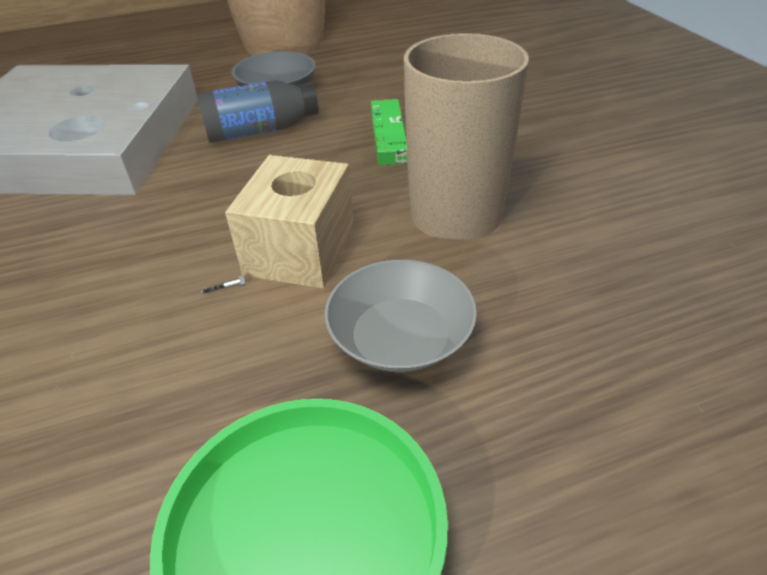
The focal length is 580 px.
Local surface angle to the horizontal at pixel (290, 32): 80 deg
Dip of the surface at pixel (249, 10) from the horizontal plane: 84 deg
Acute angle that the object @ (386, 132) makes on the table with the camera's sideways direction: 86 deg
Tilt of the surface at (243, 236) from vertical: 0 deg
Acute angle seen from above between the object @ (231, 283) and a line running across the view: 21 deg
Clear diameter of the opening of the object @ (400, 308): 8.8 centimetres
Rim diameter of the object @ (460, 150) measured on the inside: 7.5 centimetres
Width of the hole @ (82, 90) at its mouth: 2.2 centimetres
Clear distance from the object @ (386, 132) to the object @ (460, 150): 4.7 centimetres
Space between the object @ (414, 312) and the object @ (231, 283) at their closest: 7.7 centimetres
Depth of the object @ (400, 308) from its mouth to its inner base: 2.1 centimetres
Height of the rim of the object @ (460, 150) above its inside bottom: 12.2 centimetres
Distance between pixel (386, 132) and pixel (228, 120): 14.6 centimetres
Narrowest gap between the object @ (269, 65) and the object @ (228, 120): 1.1 centimetres
